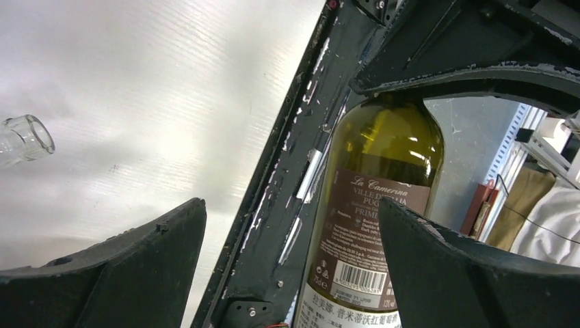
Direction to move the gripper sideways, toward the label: right.
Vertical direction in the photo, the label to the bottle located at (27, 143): up.
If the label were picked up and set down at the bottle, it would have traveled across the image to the left.
